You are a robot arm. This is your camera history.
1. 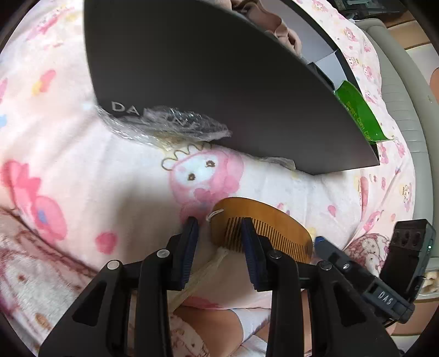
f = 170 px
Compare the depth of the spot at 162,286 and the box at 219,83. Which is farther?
box at 219,83

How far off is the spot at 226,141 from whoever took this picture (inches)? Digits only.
5.9

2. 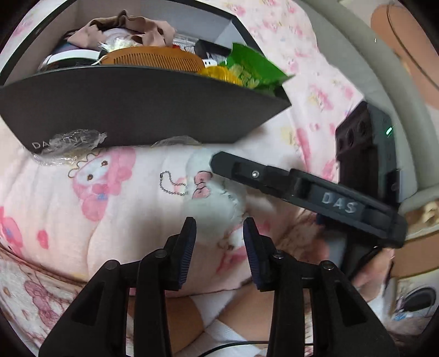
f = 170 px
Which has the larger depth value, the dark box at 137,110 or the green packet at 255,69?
green packet

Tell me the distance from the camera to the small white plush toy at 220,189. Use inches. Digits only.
7.4

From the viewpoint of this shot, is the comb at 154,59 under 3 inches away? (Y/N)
N

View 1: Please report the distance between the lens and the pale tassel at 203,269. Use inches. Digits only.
4.5

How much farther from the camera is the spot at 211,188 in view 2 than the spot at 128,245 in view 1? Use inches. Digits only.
3.6

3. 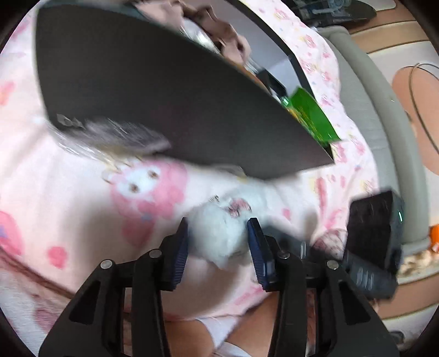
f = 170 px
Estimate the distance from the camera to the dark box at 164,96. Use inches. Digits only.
3.3

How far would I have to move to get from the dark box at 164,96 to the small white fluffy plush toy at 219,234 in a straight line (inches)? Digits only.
3.8

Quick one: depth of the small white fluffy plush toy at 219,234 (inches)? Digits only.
4.5

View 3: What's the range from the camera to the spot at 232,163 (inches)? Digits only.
7.3

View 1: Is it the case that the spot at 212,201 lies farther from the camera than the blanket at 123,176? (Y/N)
Y

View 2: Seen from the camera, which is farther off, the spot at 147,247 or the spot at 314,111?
spot at 314,111

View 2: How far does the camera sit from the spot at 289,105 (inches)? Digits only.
6.8

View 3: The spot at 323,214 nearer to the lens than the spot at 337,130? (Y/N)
Y

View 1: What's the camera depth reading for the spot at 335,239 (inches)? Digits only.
7.0

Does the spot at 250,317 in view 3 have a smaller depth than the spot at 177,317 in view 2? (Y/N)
N

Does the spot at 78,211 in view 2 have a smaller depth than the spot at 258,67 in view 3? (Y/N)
Y

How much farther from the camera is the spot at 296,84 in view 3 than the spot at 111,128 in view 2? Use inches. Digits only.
4.5

